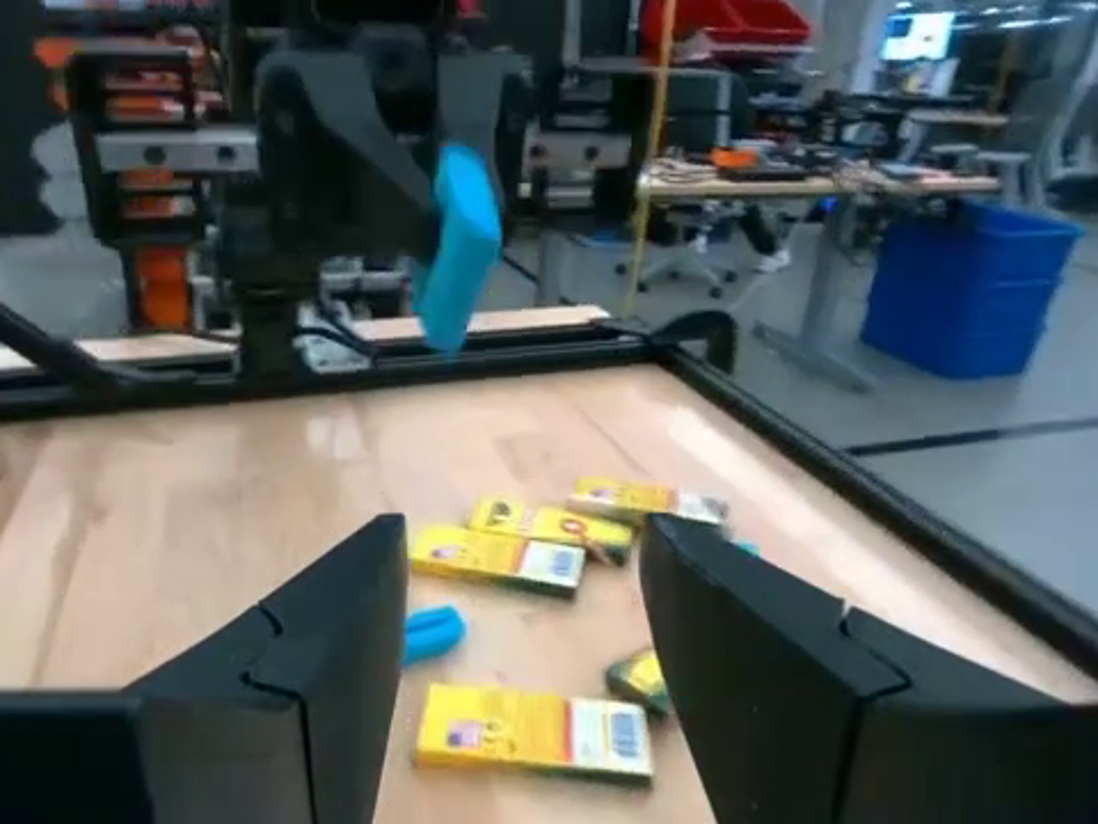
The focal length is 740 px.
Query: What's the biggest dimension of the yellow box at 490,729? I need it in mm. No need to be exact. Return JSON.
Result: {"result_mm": 93}
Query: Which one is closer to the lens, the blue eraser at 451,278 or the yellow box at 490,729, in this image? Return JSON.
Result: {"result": "blue eraser"}
